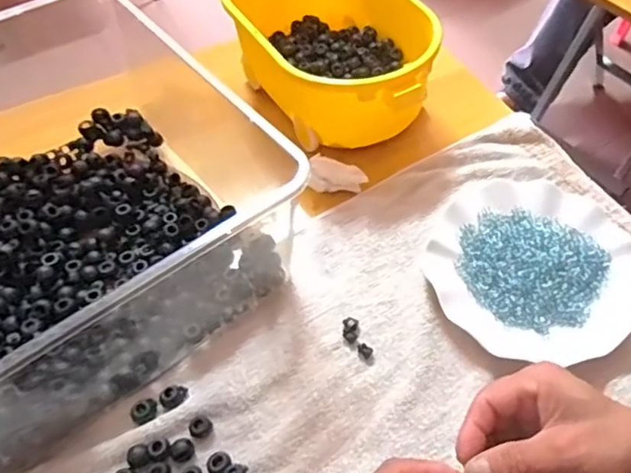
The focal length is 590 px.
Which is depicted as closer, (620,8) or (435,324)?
(435,324)

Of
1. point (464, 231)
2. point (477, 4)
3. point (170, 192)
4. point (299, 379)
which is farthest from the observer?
point (477, 4)

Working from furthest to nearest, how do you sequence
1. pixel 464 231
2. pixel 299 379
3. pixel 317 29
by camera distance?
pixel 317 29, pixel 464 231, pixel 299 379

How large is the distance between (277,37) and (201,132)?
155mm

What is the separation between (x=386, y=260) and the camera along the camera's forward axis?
0.525 meters

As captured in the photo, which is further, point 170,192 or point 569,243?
point 170,192

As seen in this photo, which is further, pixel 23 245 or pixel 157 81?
pixel 157 81

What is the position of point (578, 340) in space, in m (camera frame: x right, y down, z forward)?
(0.214, 0.084, 0.452)

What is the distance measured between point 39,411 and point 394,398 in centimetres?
24.0

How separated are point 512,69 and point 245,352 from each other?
3.315 ft

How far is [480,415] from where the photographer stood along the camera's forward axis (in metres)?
0.364

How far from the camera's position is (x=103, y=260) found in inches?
21.15

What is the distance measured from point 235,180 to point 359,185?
0.152 metres

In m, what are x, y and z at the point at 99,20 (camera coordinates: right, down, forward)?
(-0.538, -0.561, 1.654)

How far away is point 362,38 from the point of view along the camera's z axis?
2.139 ft

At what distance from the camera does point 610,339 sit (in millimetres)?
446

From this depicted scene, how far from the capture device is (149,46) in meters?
1.699

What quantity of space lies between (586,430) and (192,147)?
46.4 centimetres

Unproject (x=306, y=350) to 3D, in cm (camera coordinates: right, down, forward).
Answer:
(-0.3, 8.9, 48.0)

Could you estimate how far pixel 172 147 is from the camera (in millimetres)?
620

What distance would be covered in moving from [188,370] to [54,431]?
9.1cm

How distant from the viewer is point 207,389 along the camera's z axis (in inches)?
18.44

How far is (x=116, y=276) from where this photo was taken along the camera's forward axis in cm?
52.6
